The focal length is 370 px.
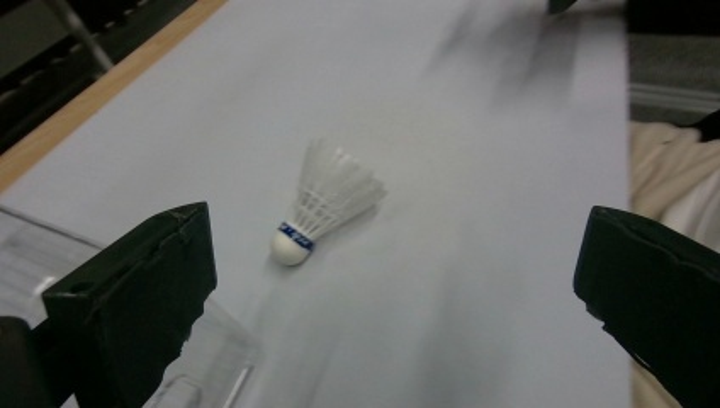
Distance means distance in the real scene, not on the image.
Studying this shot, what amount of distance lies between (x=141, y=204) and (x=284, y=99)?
0.16 metres

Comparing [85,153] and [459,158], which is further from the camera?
[85,153]

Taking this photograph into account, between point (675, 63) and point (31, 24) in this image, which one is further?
point (31, 24)

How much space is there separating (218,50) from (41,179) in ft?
0.74

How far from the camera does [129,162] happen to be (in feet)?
1.09

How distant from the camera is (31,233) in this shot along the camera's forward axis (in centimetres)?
29.3

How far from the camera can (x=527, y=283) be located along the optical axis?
22.1 centimetres

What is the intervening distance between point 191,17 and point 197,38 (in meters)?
0.08

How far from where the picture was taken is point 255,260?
25.4cm

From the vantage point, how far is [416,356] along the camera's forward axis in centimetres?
20.4

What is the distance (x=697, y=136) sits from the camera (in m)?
0.32

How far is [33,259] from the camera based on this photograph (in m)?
0.28

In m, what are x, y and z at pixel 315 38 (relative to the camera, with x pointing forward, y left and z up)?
(0.427, 0.053, 0.193)

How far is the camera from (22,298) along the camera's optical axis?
0.26 m

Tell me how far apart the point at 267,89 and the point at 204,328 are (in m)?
0.25

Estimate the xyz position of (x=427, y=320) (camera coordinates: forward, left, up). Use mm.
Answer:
(215, -39, -68)

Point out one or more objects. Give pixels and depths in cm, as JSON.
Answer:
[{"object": "shuttlecock", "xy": [328, 204], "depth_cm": 23.4}]

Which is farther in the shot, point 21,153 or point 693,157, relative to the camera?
point 21,153
